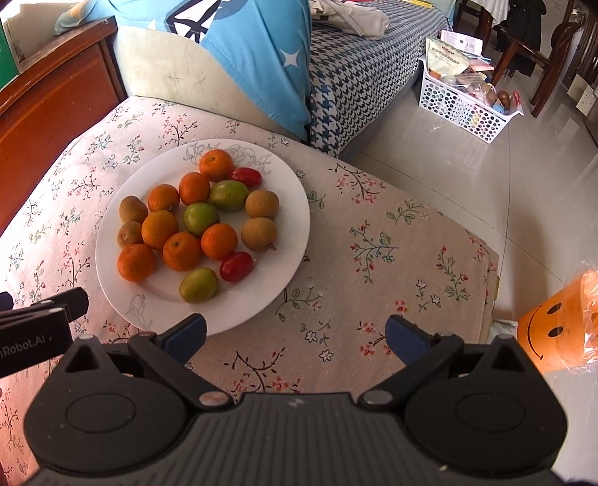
Input: Say the depth of the surface at <440, 258>.
Output: Depth: 0.232 metres.
Input: Say the depth of the surface at <350, 119>.
Output: Maybe 0.489 metres.
Input: what is distance of the surface at <240, 325> to the camera
Output: About 0.206 metres from the camera.
Input: The surface at <93, 160> and the surface at <473, 57>: which one is nearer to the camera?
Output: The surface at <93, 160> is in front.
